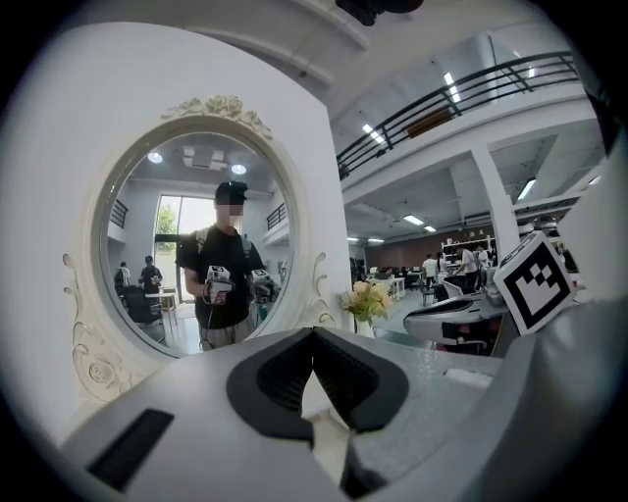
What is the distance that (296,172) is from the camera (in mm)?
389

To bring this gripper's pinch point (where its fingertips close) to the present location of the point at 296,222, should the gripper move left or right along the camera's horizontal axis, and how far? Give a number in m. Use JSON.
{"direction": "left", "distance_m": 0.052}

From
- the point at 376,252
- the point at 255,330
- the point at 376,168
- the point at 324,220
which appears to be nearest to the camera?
the point at 255,330

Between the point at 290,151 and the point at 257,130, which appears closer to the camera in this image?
the point at 257,130

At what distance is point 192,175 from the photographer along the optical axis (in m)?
0.27

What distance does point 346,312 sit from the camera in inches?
18.48

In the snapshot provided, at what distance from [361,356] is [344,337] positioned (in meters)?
0.02

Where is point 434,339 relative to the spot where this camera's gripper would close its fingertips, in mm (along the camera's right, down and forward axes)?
(122, 42, 10)

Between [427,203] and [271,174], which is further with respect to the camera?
[427,203]

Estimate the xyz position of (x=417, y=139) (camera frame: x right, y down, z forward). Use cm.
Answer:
(147.1, -158.4, 154.2)

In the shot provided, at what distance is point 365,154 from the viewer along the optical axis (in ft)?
8.49

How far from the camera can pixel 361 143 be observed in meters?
2.64

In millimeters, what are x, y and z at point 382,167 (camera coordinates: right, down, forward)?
(1099, -1350, 2062)

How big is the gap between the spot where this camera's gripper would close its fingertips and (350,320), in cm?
43.0

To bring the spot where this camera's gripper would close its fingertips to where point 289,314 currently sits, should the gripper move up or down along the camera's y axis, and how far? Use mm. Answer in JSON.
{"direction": "down", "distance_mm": 90}

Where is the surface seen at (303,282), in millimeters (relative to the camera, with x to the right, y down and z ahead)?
(-24, 77, 356)

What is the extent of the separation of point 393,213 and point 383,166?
2.04 metres

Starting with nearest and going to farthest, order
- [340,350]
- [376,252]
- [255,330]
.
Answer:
[340,350], [255,330], [376,252]

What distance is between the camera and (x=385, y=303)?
0.39 metres

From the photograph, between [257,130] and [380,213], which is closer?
[257,130]

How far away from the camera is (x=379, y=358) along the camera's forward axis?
5.9cm

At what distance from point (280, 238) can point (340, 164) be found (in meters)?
3.42

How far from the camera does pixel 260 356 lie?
6.3 centimetres

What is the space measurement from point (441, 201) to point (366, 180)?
2.28 meters

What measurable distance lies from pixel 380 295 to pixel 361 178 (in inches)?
100.31

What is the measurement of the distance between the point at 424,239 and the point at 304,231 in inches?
220.94

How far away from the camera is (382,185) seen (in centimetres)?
214.0
